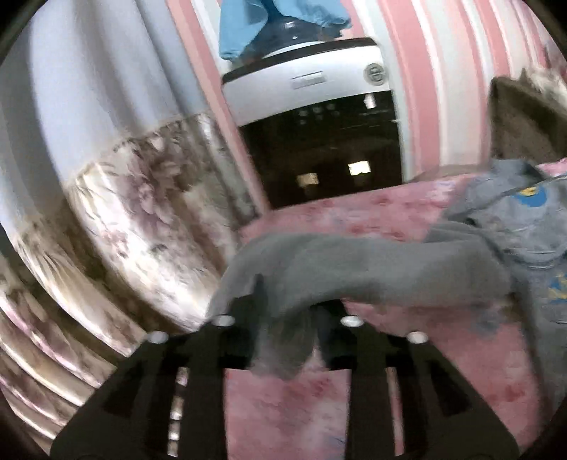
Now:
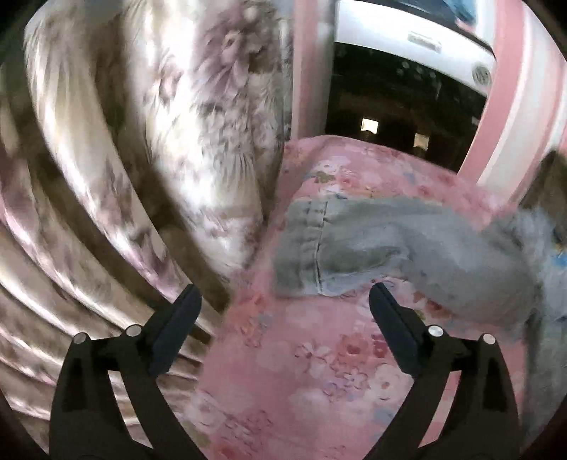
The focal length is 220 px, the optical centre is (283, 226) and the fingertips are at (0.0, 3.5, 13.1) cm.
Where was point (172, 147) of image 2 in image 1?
[145, 282]
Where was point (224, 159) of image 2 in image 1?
[184, 278]
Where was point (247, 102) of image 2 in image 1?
[183, 228]
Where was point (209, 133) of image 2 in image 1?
[164, 266]
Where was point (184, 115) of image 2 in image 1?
[142, 260]
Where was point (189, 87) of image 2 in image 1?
[135, 241]
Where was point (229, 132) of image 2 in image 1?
[178, 259]
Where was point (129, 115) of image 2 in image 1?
[108, 268]
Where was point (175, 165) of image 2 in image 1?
[153, 292]
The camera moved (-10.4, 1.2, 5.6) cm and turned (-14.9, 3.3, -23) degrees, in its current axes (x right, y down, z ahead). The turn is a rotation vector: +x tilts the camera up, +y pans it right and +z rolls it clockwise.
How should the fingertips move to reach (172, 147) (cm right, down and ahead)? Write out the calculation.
In image 1: (145, 282)
Lens distortion: too large to triangulate
Depth ≈ 21.0 cm
Right of the camera ≈ -12.3 cm
Down from the camera ≈ -8.8 cm
Offset = (right, down, depth) - fingertips = (-12.3, -8.8, 21.0) - (0.0, 3.5, 13.1) = (-12.3, -12.3, 7.9) cm
Between the fingers? no
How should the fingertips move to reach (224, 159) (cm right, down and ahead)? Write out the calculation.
In image 1: (184, 278)
Lens distortion: too large to triangulate
Depth ≈ 24.8 cm
Right of the camera ≈ -7.0 cm
Down from the camera ≈ -8.1 cm
Offset = (right, down, depth) - fingertips = (-7.0, -8.1, 24.8) - (0.0, 3.5, 13.1) = (-7.0, -11.6, 11.7) cm
Between the fingers? no
